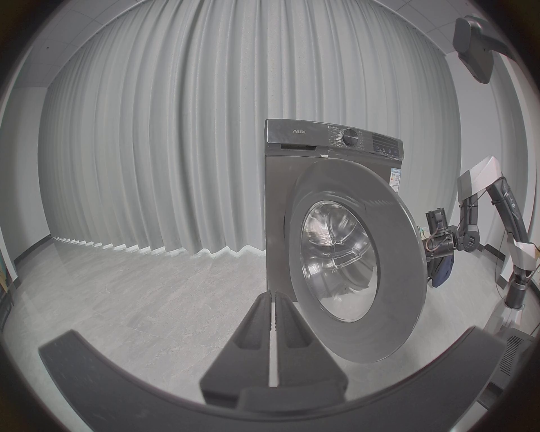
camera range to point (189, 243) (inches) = 43
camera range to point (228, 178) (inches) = 38
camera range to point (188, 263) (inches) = 40
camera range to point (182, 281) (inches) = 33
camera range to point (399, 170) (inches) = 19
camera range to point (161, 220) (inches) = 40
